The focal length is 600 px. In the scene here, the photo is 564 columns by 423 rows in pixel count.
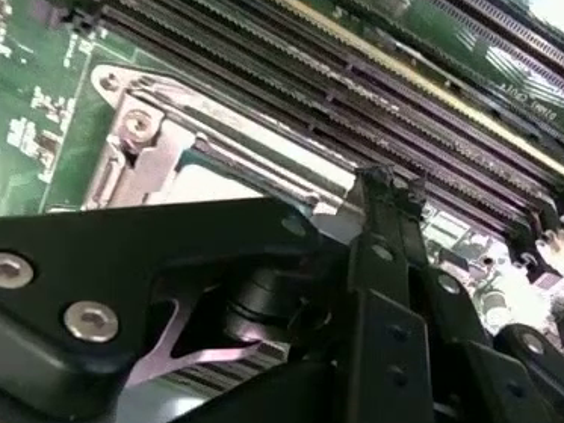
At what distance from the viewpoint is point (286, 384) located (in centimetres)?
8.0

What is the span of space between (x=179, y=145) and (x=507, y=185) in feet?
0.307

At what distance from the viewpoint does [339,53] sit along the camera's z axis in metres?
0.152

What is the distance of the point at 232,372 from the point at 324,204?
9.2 centimetres

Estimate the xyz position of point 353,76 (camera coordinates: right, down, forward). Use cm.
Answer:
(1.8, -3.4, 15.5)

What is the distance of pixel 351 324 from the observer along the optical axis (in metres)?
0.089

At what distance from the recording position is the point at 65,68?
171 mm

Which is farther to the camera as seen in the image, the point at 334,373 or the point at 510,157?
the point at 510,157

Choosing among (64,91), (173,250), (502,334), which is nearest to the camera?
(173,250)

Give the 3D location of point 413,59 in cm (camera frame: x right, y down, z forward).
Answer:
(3.3, -3.8, 15.1)

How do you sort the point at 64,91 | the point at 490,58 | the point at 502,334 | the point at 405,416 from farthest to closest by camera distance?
the point at 64,91 → the point at 490,58 → the point at 502,334 → the point at 405,416

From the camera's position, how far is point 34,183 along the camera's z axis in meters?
0.196

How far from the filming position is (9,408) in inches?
2.79

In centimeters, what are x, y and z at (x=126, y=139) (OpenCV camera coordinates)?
(-4.4, -2.0, 17.8)

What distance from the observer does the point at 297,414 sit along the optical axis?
0.076 meters

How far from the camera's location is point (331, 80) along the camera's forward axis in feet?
0.522

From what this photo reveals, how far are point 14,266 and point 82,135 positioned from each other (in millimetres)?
112

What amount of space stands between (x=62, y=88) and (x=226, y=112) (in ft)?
0.152

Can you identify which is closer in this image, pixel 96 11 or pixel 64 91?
pixel 96 11

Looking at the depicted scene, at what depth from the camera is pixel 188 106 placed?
6.70 inches

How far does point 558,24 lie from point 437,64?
30mm

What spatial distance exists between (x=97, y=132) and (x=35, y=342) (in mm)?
122
